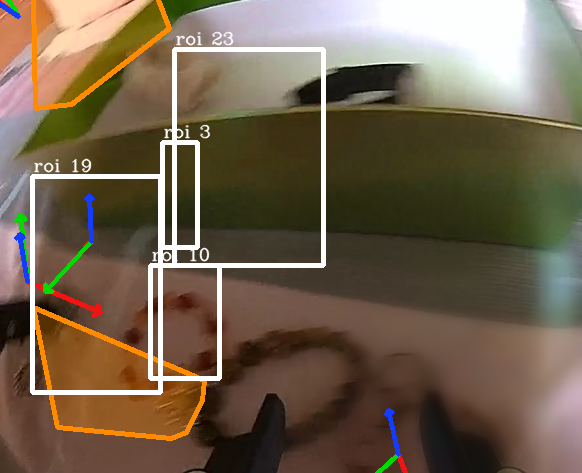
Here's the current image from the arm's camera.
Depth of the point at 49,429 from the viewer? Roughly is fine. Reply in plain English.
The point at 49,429 sits about 17 cm away.

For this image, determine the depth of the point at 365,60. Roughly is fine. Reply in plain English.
The point at 365,60 sits about 26 cm away.

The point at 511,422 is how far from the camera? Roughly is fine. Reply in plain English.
It's 12 cm away.

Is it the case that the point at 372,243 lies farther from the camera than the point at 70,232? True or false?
false

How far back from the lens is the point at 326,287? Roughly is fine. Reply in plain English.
Approximately 17 cm.

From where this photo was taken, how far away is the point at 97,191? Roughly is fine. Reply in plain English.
I'd say 20 cm.

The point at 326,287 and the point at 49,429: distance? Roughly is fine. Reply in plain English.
Roughly 17 cm in a straight line.

